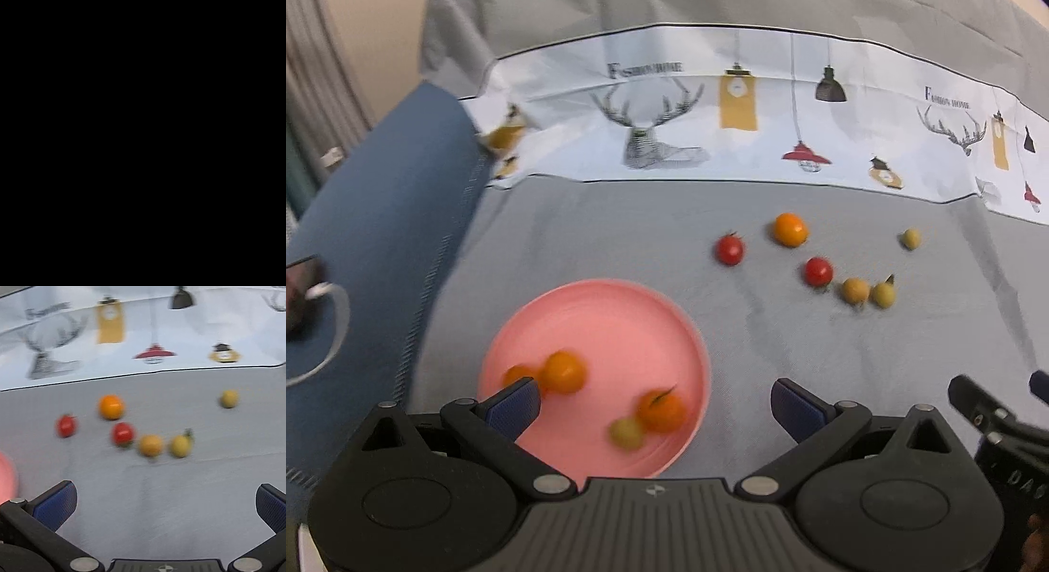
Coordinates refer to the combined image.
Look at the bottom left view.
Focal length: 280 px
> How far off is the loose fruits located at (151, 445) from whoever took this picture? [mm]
It's roughly 349 millimetres from the lens.
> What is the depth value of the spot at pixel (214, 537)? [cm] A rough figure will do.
I'd say 26 centimetres.
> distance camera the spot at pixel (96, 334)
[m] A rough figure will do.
Its depth is about 0.61 metres.
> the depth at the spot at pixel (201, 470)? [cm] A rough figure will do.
33 centimetres.
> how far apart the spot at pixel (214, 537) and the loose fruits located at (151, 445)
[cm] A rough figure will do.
My estimate is 14 centimetres.
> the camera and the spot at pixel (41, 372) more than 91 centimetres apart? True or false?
False
